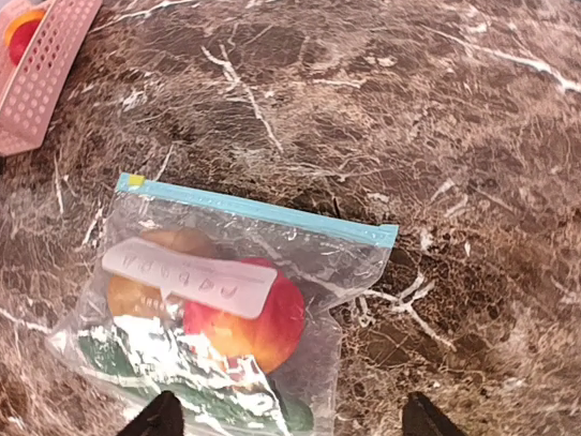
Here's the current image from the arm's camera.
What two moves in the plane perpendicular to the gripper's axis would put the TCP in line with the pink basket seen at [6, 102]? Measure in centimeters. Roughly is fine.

left: 32 centimeters / up: 8 centimeters

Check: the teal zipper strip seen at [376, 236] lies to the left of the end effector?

no

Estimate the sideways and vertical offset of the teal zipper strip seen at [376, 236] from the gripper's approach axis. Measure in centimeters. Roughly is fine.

right: 6 centimeters / down: 3 centimeters

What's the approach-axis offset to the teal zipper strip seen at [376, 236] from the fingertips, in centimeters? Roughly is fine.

17 centimeters

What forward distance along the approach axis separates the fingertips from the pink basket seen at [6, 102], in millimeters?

276 millimeters

